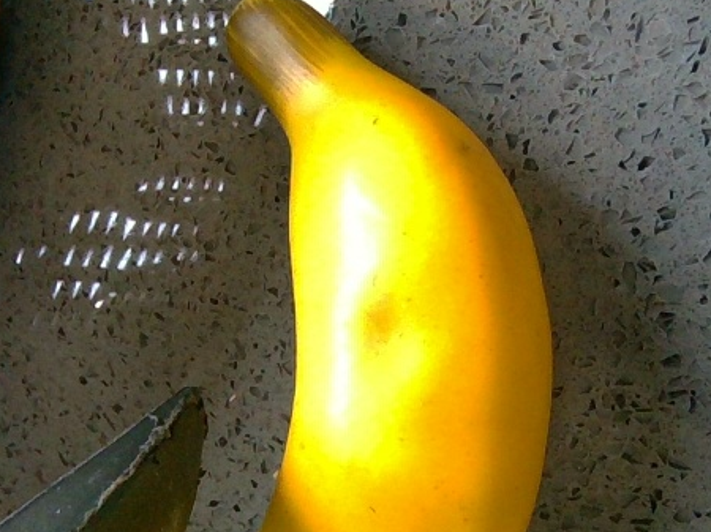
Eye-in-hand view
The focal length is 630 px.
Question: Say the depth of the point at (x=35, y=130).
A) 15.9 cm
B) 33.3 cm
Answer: A

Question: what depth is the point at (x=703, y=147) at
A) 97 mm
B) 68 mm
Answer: A

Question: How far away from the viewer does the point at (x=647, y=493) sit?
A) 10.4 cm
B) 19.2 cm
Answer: A

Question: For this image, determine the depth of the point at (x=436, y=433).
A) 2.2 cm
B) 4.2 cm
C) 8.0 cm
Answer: C

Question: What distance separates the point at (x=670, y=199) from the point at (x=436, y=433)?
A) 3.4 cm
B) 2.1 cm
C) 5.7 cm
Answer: C

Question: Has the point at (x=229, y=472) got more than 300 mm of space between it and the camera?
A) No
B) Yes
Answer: A

